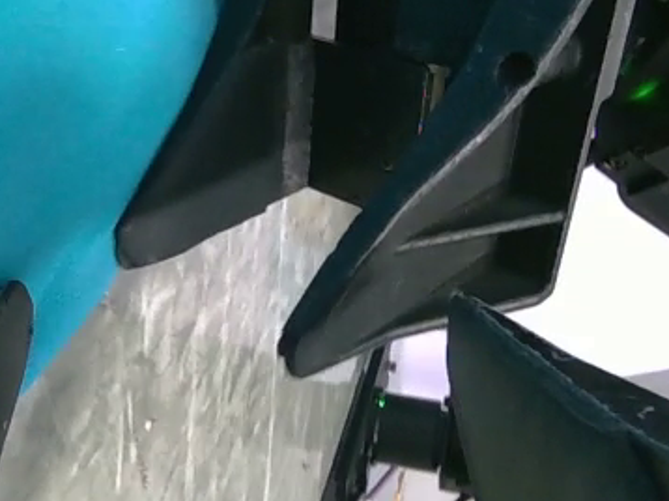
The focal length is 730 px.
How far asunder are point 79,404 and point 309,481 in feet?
1.04

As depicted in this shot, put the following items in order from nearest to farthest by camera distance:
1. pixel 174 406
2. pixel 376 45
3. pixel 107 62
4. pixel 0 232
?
pixel 0 232 < pixel 107 62 < pixel 376 45 < pixel 174 406

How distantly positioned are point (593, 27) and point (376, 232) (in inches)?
2.65

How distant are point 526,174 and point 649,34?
10.8 centimetres

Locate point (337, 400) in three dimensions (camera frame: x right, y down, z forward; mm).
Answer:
(1, 111, 548)

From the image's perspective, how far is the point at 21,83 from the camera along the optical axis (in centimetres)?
13.6

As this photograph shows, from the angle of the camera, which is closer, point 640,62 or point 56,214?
point 56,214

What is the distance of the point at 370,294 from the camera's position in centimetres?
16.3

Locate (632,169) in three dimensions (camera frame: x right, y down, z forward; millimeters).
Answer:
(106, -29, 272)

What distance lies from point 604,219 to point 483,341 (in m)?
0.76

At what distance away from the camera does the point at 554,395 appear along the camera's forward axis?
9.8 cm

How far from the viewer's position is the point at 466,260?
190 mm

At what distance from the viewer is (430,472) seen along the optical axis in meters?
0.64

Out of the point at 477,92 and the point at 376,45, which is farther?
the point at 376,45

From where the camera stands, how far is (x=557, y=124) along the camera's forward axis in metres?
0.18

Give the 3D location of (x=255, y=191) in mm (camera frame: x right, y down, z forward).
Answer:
(-25, -18, 224)

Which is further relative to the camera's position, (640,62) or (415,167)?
(640,62)

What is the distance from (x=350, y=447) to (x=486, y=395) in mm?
490

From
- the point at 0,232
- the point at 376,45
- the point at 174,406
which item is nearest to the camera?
the point at 0,232

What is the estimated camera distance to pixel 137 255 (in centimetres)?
19.4

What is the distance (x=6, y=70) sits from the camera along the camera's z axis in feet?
0.43

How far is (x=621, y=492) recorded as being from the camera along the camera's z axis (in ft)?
0.26

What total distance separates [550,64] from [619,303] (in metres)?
0.78
